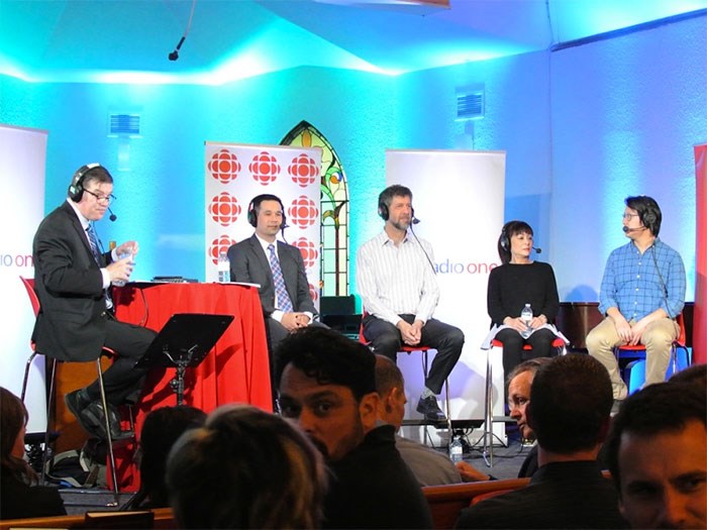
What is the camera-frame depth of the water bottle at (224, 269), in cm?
618.0
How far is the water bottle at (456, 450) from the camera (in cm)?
618.9
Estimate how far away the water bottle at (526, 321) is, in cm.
630.9
